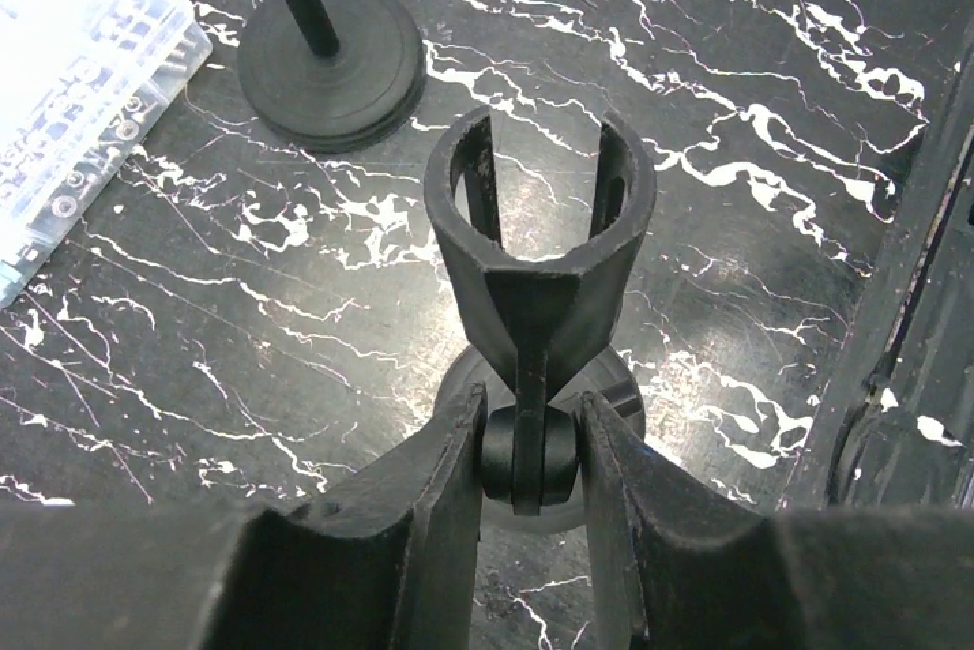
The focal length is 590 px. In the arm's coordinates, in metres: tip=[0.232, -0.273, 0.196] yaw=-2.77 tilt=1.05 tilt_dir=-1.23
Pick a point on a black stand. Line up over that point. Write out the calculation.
Black stand: at (328, 47)
Going straight down, the gripper lands at: (531, 398)
Offset right in the picture ~ -0.109 m
Offset up in the picture ~ 0.206 m
Picture right, in the arm's axes = (cos(yaw), sin(yaw)) = (cos(-2.77), sin(-2.77)) = (-0.932, -0.363)
Picture up, in the arm's axes = (-sin(yaw), cos(yaw)) = (0.363, -0.932)
Move = offset right * picture right + offset up * picture up = -0.109 * (-0.932, -0.363) + 0.206 * (0.363, -0.932) = (0.176, -0.152) m
Goal = tip + move = (0.232, -0.273) + (0.176, -0.152) = (0.408, -0.425) m
Length of the move = sqrt(0.176**2 + (-0.152)**2) = 0.233 m
Lined up already (within 0.02 m)? 0.233 >= 0.02, so no
